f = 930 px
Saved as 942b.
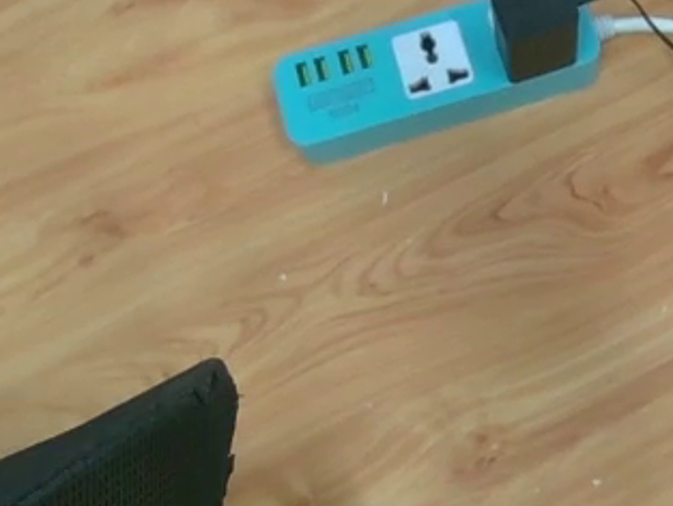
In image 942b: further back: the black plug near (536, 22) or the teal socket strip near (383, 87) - the teal socket strip
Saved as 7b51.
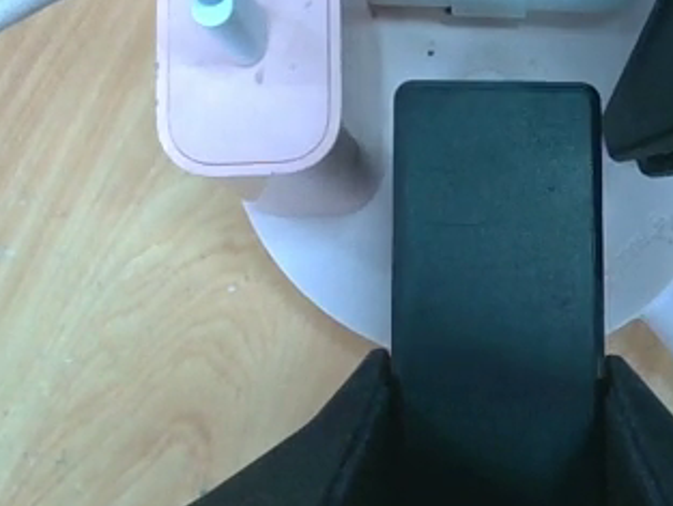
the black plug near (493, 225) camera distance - 12.5 cm
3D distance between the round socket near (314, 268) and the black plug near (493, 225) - 6.1 cm
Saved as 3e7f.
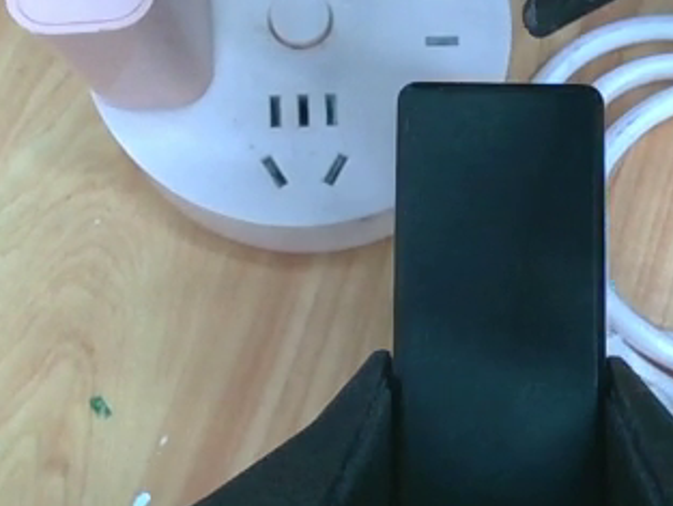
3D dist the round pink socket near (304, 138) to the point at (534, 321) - 10.6 cm
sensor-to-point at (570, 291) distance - 12.3 cm
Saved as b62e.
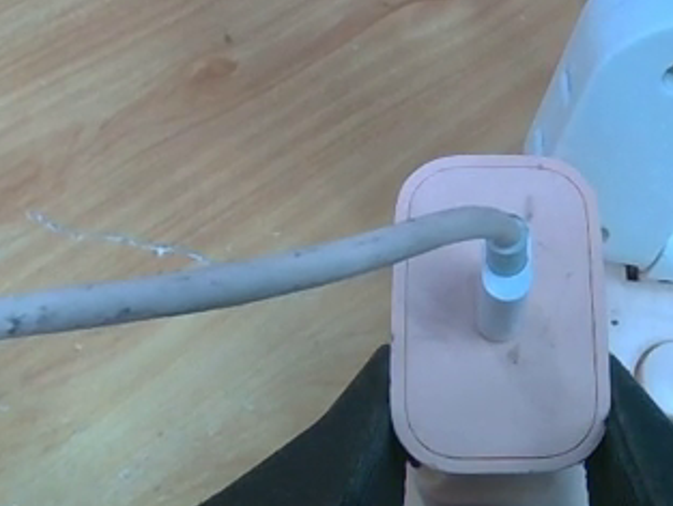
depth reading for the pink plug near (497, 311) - 10.7 cm
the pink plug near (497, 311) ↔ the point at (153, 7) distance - 13.7 cm
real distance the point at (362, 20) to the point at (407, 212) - 10.8 cm
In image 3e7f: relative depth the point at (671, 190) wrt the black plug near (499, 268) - 11.5 cm
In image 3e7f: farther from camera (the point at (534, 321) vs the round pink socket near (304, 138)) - the round pink socket near (304, 138)
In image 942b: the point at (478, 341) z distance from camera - 45.0 cm
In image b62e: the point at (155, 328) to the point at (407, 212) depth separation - 7.0 cm
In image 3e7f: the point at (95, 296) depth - 24.2 cm
